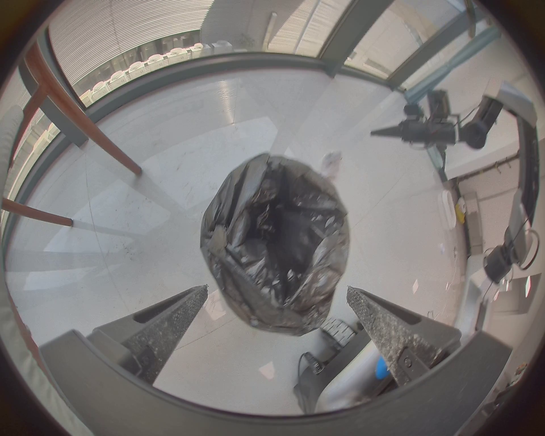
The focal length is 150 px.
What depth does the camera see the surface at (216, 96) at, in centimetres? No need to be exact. 47 cm
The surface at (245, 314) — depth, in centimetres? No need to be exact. 16 cm
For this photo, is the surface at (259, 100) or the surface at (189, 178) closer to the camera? the surface at (189, 178)
